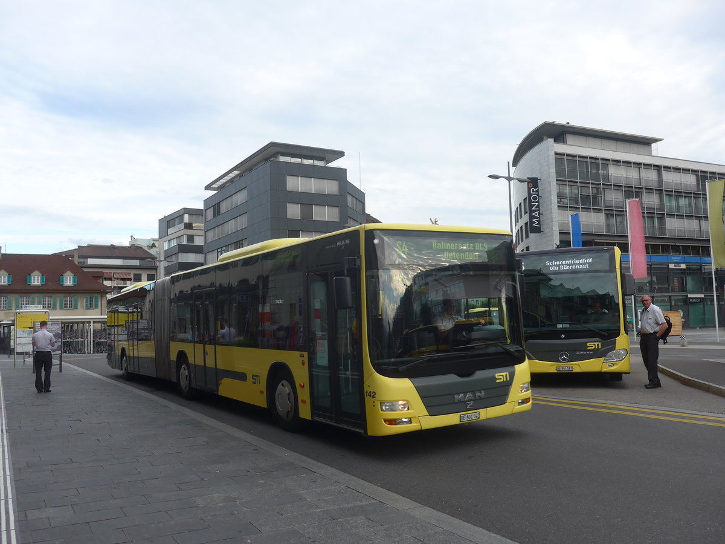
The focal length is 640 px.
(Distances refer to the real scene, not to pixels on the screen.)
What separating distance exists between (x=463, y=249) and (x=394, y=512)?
12.1 ft

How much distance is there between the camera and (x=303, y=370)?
28.1 ft

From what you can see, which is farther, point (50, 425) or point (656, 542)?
point (50, 425)

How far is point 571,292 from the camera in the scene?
13.3 metres

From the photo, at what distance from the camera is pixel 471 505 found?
5.41 meters

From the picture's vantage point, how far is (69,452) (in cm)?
785

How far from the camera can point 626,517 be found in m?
4.93

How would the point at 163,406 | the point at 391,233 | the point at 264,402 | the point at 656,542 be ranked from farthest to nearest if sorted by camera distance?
the point at 163,406, the point at 264,402, the point at 391,233, the point at 656,542

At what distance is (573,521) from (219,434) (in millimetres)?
5396

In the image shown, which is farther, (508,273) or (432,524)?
(508,273)

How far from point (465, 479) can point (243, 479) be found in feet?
7.19

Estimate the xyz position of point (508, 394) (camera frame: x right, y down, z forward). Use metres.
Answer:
(1.82, 1.52, 7.95)

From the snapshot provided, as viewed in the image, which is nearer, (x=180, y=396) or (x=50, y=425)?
(x=50, y=425)

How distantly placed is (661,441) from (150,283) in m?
12.6

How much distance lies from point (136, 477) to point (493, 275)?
4.76 meters

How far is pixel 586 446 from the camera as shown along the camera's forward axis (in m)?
7.45

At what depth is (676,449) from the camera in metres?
7.15

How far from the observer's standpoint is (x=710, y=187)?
89.1ft

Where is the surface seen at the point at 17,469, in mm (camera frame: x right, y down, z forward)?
(-3747, 2151, 6941)

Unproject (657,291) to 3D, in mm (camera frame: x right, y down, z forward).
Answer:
(26070, 1681, 56406)

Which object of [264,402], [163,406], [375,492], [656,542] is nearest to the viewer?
[656,542]

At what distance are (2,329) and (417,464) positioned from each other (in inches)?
2173

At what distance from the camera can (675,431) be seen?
8.16 metres
